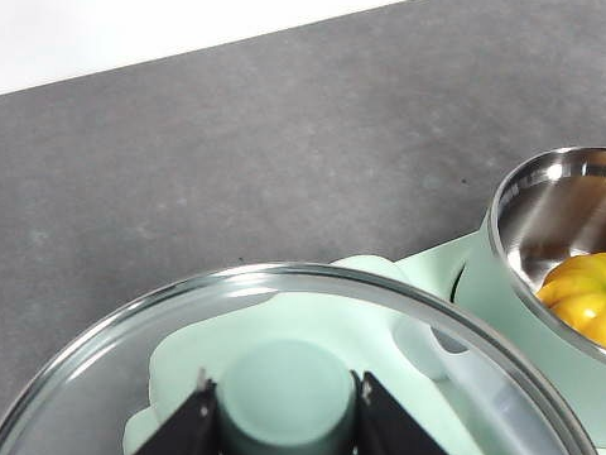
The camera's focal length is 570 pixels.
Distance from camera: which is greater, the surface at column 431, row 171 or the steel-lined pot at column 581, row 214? The surface at column 431, row 171.
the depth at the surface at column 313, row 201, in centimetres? Approximately 50.7 cm.
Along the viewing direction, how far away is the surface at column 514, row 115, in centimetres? Approximately 60.4 cm.
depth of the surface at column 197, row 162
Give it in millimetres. Approximately 530 mm.
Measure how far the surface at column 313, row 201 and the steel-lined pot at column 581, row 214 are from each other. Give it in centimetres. Approximately 21.6 cm.
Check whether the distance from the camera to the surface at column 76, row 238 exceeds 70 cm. No.
